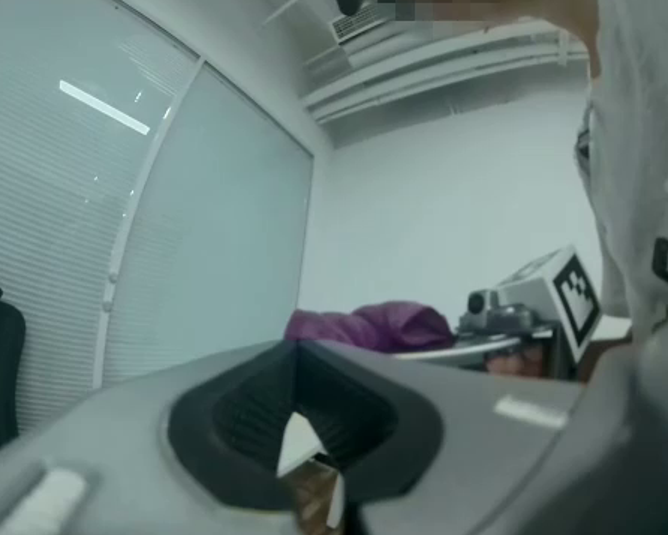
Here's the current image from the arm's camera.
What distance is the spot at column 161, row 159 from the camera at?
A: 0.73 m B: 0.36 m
A
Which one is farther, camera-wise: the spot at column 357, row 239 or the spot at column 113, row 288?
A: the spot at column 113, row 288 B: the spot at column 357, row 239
B
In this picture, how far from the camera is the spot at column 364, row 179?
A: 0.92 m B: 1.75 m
B
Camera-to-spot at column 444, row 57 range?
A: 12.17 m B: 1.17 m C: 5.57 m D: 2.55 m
B
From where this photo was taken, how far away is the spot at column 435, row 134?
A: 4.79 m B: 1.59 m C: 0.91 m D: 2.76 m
B
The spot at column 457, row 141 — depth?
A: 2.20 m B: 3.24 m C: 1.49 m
C
